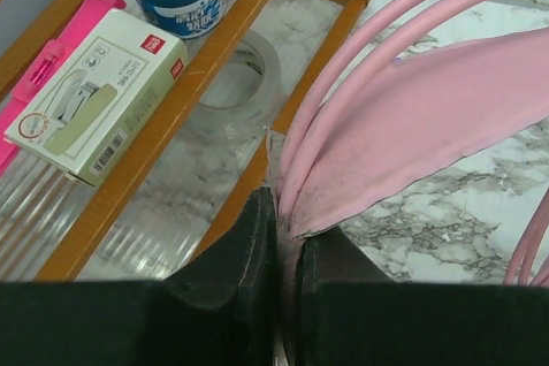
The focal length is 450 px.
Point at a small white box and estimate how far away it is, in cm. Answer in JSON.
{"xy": [78, 124], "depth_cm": 27.7}
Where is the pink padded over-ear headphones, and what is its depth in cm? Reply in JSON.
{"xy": [404, 119], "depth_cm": 11.2}
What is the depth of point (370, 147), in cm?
11.0
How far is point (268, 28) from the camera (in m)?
0.532
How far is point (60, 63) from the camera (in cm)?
31.5
